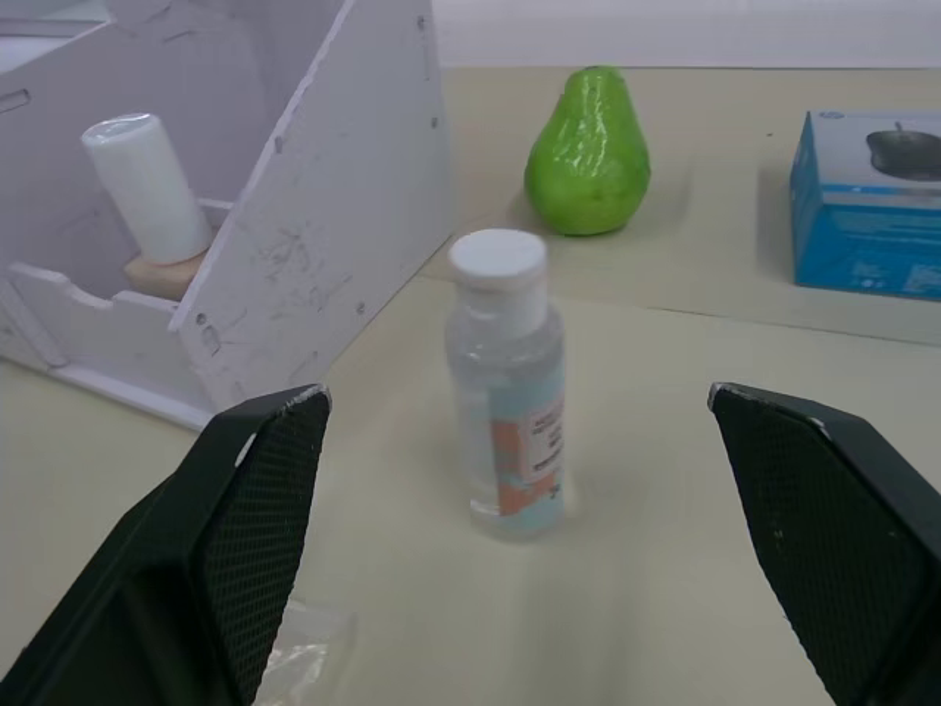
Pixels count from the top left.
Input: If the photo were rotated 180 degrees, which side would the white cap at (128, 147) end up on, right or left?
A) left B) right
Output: B
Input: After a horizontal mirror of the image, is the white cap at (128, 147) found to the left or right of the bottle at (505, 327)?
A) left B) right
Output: B
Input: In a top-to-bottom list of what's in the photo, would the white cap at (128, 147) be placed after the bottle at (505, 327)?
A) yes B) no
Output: B
